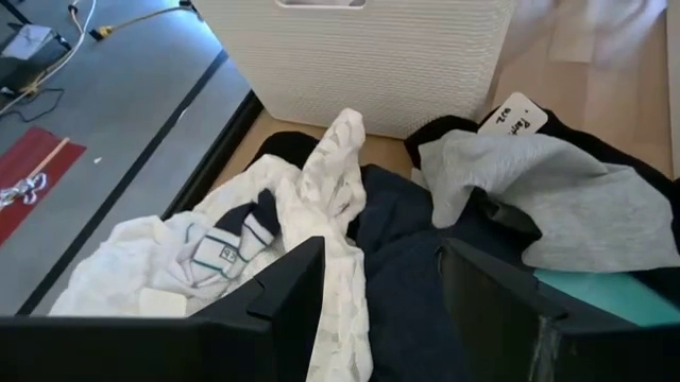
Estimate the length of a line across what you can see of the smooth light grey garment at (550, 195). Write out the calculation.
Real size ≈ 7.9 cm
Edge pixels: (538, 268), (560, 139)
Size in the image = sqrt((560 - 538)^2 + (268 - 139)^2) = 131 px
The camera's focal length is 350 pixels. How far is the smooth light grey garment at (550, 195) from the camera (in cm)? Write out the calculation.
Distance = focal length * real size / size in the image = 350 * 7.9 / 131 = 21.1 cm
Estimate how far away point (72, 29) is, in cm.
262.3
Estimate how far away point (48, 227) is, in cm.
160.8
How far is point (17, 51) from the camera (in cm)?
229.2
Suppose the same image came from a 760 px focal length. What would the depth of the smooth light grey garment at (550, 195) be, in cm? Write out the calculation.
Distance = focal length * real size / size in the image = 760 * 7.9 / 131 = 45.8 cm
